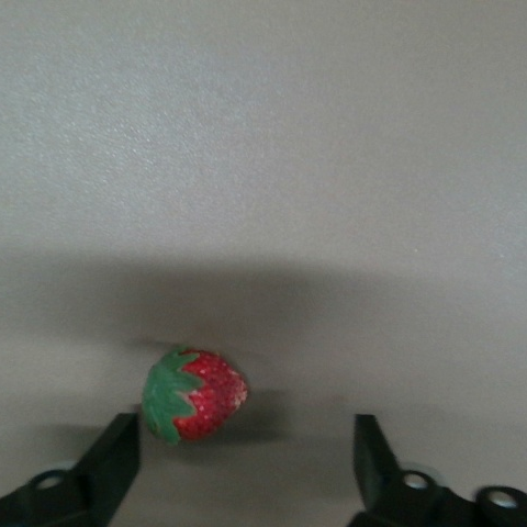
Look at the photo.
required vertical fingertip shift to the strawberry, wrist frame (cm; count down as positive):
-2.3
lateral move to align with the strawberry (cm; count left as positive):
+1.6
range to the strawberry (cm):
14.2
